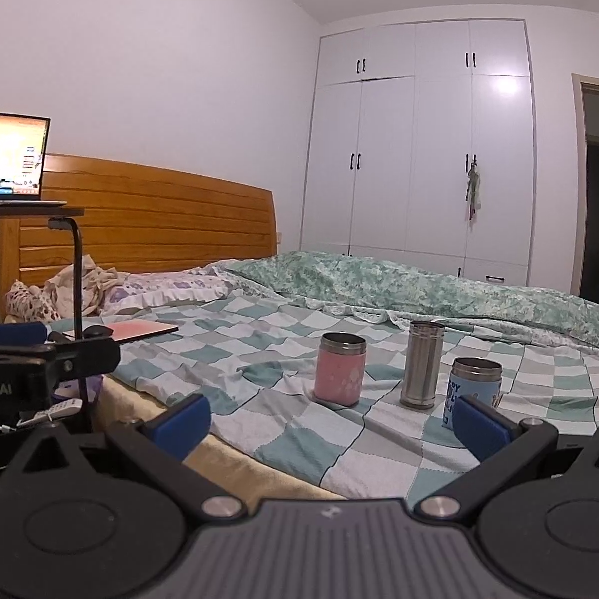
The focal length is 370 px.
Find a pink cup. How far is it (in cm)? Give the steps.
Pixel: (341, 351)
Edge pixels: (336, 403), (345, 333)
Span in pixels = √((345 - 336)² + (403 - 333)²) = 71 px
Physical span ≈ 12.5 cm
Depth = focal length · physical span / span in pixels = 370 · 12.5 / 71 = 65.1 cm
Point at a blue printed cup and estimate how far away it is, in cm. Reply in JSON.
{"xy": [475, 376], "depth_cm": 51.2}
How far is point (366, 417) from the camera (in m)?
0.548
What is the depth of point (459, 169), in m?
2.277
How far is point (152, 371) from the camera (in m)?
0.643
